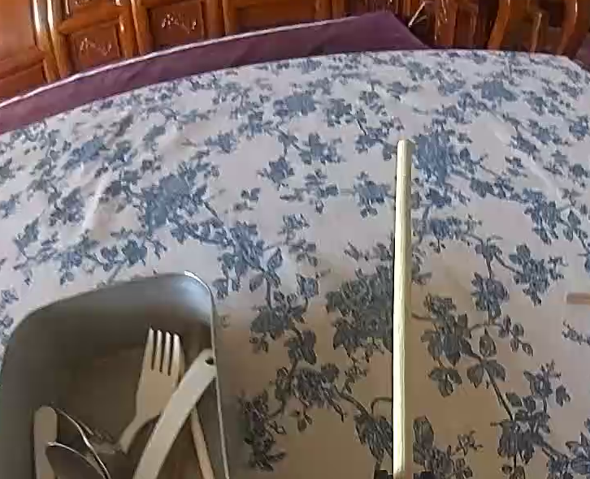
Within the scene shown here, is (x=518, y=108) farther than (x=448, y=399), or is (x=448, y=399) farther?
(x=518, y=108)

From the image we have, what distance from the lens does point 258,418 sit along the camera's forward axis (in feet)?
0.816

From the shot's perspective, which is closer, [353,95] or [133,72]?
[353,95]

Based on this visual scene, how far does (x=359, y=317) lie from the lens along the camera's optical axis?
0.961ft

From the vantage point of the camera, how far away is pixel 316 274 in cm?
32.4

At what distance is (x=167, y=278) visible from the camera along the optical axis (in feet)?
0.852

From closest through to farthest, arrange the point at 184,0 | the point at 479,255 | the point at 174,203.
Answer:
the point at 479,255 → the point at 174,203 → the point at 184,0

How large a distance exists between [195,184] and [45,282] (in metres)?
0.149

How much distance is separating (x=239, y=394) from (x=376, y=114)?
34.1 centimetres

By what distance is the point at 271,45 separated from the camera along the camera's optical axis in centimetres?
106.8

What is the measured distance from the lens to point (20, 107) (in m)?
1.070

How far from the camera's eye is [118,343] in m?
0.278

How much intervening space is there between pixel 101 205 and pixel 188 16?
0.929 meters

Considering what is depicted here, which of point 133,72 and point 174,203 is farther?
point 133,72

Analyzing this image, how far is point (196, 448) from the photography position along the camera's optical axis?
0.770 feet

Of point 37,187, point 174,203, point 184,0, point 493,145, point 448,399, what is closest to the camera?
point 448,399

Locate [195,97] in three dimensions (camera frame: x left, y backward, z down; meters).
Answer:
(0.125, -0.586, -0.176)

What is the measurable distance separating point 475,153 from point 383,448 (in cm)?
30.1

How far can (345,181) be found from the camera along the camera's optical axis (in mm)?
407

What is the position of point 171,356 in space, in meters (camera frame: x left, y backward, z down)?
(0.069, -0.264, 0.061)

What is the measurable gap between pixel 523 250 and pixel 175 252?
250 millimetres

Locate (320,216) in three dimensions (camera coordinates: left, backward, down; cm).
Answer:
(-1.9, -37.2, -1.7)

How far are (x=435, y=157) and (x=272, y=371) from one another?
0.257 metres
